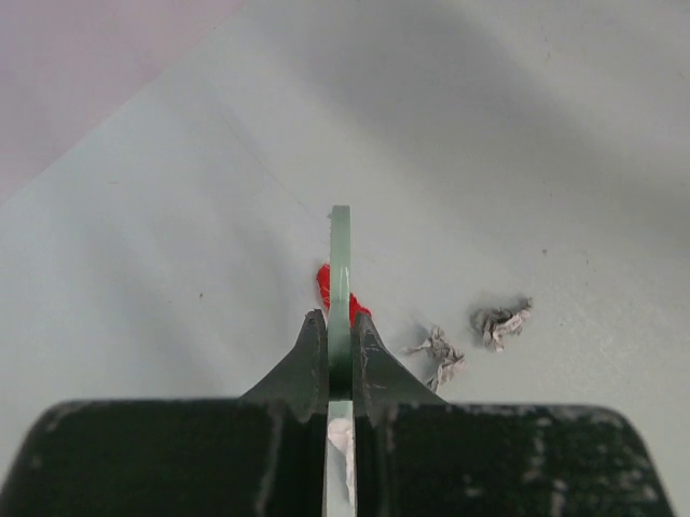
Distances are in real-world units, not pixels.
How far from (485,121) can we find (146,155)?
37.6 cm

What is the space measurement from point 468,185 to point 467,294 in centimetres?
11.0

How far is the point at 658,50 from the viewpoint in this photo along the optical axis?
422 millimetres

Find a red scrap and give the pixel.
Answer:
[325,282]

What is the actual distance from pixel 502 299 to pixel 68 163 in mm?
508

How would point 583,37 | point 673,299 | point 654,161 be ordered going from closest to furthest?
1. point 673,299
2. point 654,161
3. point 583,37

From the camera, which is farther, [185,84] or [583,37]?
[185,84]

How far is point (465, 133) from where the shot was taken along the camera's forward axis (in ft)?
1.420

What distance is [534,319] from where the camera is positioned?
15.31 inches

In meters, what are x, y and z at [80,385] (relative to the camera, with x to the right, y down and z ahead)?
(-0.280, 0.128, 0.435)

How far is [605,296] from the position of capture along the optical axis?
0.385 meters

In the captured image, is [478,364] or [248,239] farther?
[248,239]

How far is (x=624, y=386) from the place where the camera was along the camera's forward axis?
0.368 metres

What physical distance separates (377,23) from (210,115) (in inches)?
8.50

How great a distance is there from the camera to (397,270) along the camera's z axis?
1.361 feet

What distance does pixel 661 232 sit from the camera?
389 millimetres

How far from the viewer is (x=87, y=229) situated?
46.9 centimetres

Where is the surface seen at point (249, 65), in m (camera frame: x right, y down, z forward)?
(-0.114, -0.227, 0.482)
